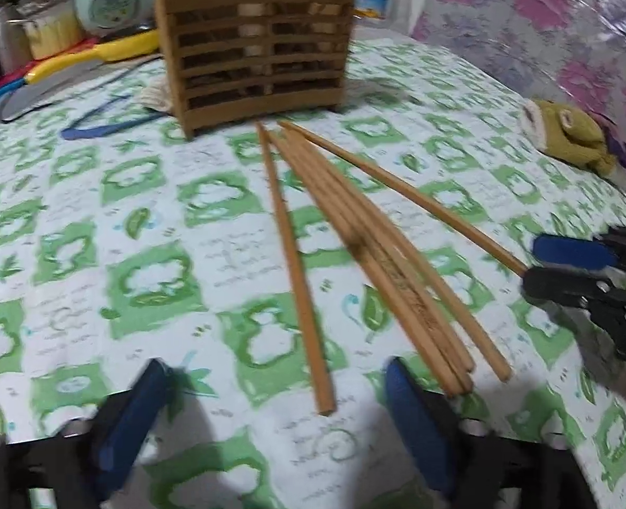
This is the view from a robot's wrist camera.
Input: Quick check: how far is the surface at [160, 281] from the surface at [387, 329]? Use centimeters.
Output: about 10.7 cm
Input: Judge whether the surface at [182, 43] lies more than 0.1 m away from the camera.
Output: yes
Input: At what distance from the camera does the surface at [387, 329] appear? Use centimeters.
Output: about 13.9 cm
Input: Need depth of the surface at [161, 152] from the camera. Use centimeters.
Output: about 21.0 cm
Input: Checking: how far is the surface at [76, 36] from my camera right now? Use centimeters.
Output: about 52.1 cm
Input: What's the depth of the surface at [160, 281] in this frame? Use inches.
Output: about 5.5 in
